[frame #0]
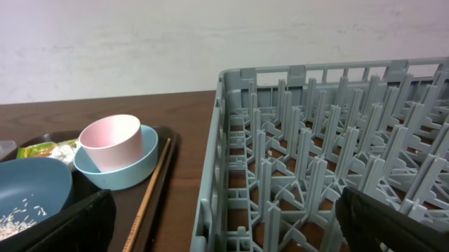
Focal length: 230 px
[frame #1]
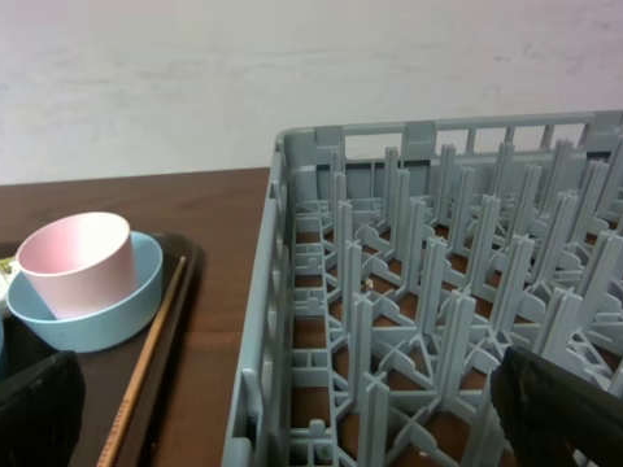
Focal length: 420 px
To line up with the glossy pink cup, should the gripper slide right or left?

Left.

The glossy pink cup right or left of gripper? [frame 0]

Left.

